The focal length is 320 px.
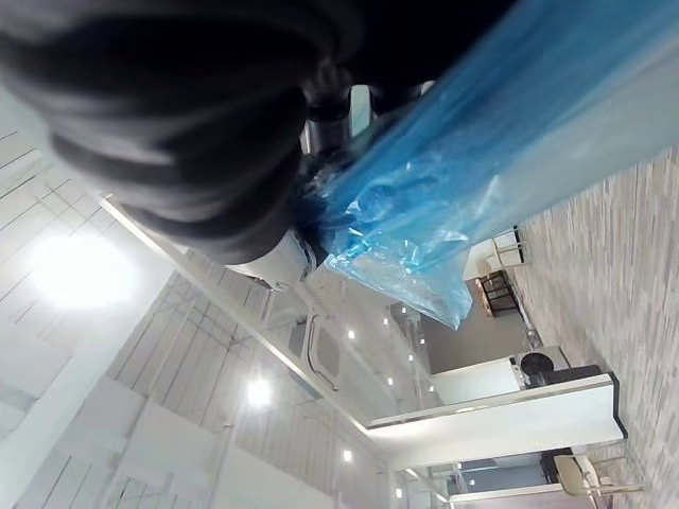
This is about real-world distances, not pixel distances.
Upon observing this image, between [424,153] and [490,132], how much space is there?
14 mm

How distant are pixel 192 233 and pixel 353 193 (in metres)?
0.045

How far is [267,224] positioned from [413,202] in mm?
40

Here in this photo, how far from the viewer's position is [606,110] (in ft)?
0.204

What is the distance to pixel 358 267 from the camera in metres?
0.110

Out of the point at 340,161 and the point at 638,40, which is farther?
the point at 340,161

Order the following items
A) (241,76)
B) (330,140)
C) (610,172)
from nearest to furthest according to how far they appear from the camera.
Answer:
(241,76) → (610,172) → (330,140)

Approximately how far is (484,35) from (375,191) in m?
0.040

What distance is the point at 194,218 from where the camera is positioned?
6.5cm

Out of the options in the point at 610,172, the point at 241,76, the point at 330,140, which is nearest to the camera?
the point at 241,76

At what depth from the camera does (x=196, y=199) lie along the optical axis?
0.196ft

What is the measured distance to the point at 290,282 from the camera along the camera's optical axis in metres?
0.103

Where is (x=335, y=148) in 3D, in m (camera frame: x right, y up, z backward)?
(0.002, 0.046, -0.126)

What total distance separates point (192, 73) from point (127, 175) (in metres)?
0.022

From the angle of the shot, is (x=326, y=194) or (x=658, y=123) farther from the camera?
(x=326, y=194)

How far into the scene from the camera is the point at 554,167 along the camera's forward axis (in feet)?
0.239

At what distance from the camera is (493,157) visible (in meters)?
0.074

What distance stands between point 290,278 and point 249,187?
0.042 meters

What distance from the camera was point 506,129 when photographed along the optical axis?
68 mm

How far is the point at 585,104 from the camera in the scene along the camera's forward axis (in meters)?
0.061

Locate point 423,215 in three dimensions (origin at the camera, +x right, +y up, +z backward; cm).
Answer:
(2.6, 1.4, -8.9)

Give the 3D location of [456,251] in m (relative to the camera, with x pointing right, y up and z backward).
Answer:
(0.038, 0.004, -0.096)

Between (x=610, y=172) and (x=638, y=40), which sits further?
(x=610, y=172)
